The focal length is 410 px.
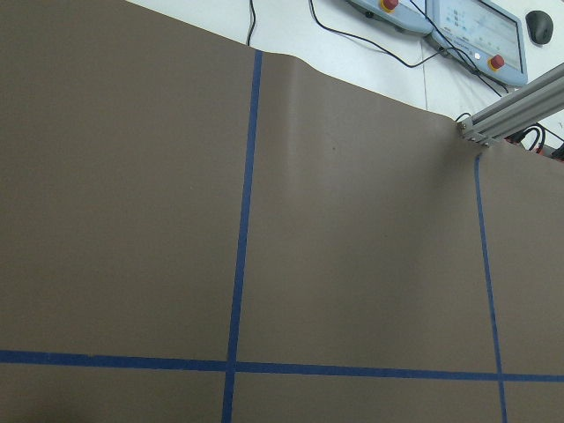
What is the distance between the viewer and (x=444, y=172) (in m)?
0.644

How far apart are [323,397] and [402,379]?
0.114m

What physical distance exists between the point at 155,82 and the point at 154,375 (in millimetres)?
316

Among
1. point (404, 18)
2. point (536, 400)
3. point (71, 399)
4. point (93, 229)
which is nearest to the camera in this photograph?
point (71, 399)

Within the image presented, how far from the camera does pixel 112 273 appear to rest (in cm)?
39.4

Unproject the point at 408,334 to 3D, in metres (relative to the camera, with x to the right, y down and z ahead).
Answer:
(0.162, 0.155, 0.527)

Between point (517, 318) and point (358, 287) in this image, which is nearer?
point (358, 287)

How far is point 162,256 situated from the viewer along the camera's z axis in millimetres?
419

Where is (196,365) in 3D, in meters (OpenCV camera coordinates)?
(-0.085, 0.149, 0.404)

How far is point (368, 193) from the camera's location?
563 millimetres

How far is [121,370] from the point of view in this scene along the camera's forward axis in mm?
375

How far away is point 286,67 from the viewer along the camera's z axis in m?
0.558

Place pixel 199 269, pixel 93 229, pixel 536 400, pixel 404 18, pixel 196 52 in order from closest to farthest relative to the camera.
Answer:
pixel 93 229
pixel 199 269
pixel 196 52
pixel 536 400
pixel 404 18

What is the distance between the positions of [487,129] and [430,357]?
1.211 feet

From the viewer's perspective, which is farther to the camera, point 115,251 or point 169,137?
point 169,137

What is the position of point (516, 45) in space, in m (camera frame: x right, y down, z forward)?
(0.576, -0.414, 1.002)

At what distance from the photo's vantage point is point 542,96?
1.864ft

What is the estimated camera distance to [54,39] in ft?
1.417

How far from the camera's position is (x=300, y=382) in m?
0.445

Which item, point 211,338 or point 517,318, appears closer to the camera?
point 211,338

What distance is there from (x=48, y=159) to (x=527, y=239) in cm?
70.8

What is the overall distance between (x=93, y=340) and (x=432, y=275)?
1.416ft

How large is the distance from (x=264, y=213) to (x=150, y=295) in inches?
6.22
